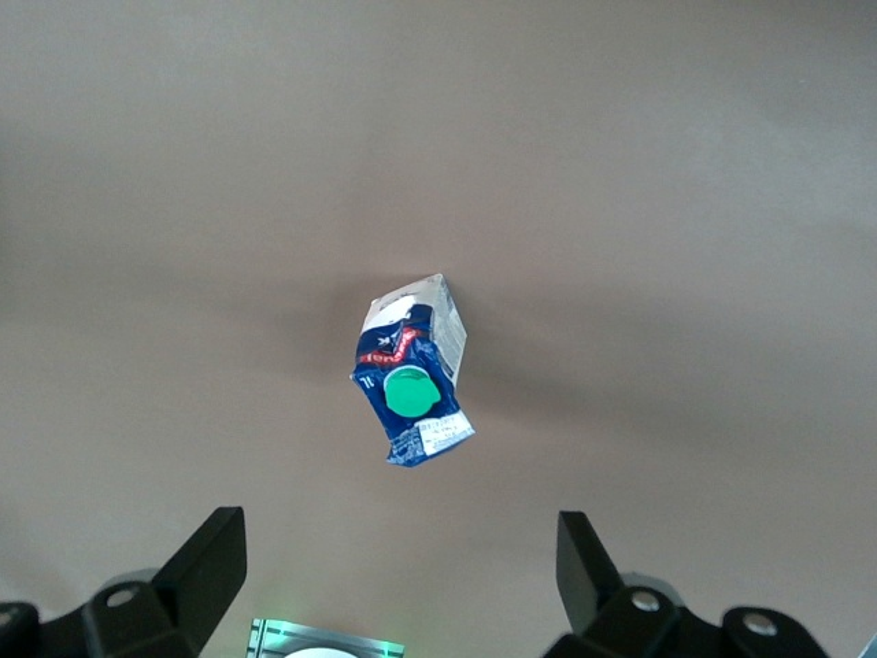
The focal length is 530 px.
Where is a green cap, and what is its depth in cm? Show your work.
Position in the image: (413, 394)
Opposite edges: (390, 372), (428, 410)
Apparent size = √((428 - 390)² + (410 - 372)²) = 54 px
Real size ≈ 3.4 cm
Depth = focal length · real size / apparent size = 530 · 3.4 / 54 = 33.4 cm
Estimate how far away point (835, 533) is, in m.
0.611
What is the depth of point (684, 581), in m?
0.637
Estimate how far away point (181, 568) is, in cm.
11.7
